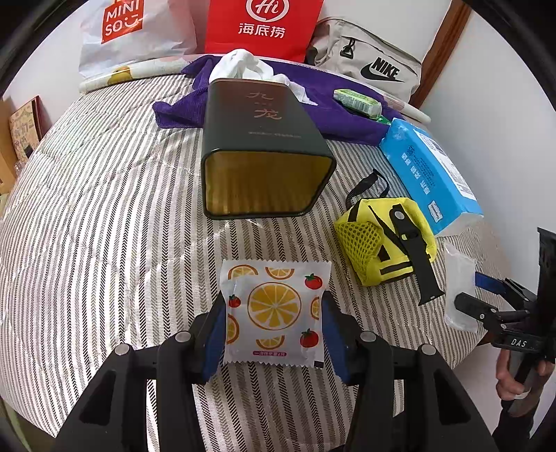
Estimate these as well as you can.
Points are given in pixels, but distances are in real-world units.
Query: What distance is there between pixel (x=308, y=330) and pixel (x=102, y=261)? Use a full sentence.
Result: The segment joining pixel (x=308, y=330) and pixel (x=102, y=261) has a length of 15 centimetres.
Query: I'd like the distance from the camera to pixel (x=334, y=288). Tell me briefly.
Result: The z-distance from the camera to pixel (x=334, y=288) is 15 centimetres.
Query: How far does the camera sit from pixel (x=215, y=197)? Use a full sentence.
Result: Relative to the camera, pixel (x=215, y=197) sits at a depth of 13 centimetres.
Query: Which sits closer to the camera, pixel (x=108, y=170) or pixel (x=102, y=261), in this frame? Use a full sentence.
Result: Of pixel (x=108, y=170) and pixel (x=102, y=261), the camera is closer to pixel (x=102, y=261).
